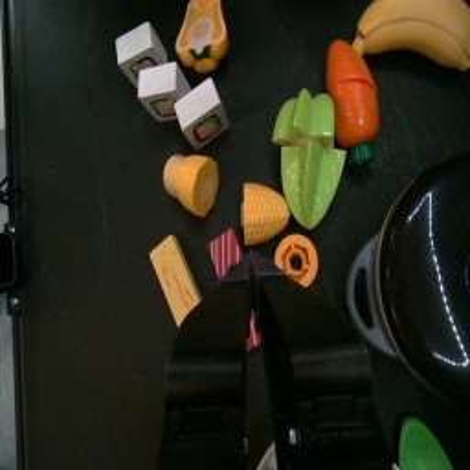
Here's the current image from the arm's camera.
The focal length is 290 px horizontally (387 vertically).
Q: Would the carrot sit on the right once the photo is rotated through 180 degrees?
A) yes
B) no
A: B)
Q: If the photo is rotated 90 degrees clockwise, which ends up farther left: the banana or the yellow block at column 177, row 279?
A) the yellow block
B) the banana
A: A)
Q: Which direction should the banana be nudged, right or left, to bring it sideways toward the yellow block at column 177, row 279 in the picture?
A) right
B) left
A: B)
